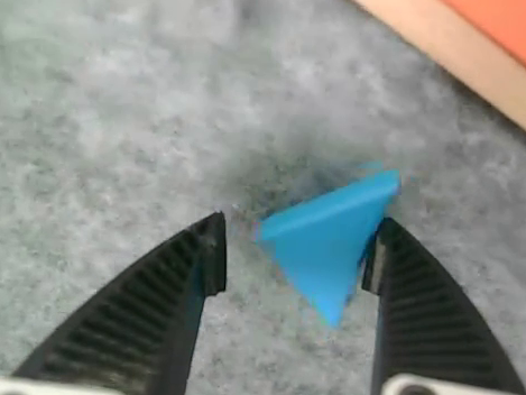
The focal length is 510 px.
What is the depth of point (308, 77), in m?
0.111
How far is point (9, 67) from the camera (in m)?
0.114
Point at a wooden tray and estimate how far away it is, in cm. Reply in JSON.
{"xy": [426, 20], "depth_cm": 9.9}
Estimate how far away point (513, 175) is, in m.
0.119
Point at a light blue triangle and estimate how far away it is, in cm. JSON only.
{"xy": [332, 235], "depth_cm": 11.6}
